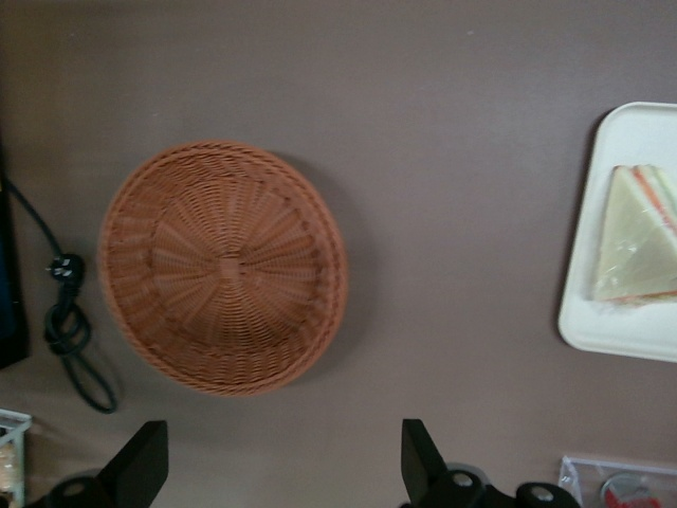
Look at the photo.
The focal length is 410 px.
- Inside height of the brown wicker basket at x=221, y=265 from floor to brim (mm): 45 mm
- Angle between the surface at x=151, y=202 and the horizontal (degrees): 56°
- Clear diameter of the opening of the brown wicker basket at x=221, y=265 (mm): 268 mm
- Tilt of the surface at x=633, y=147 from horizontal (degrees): 1°
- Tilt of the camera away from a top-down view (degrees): 12°
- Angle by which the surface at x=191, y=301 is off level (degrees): 5°
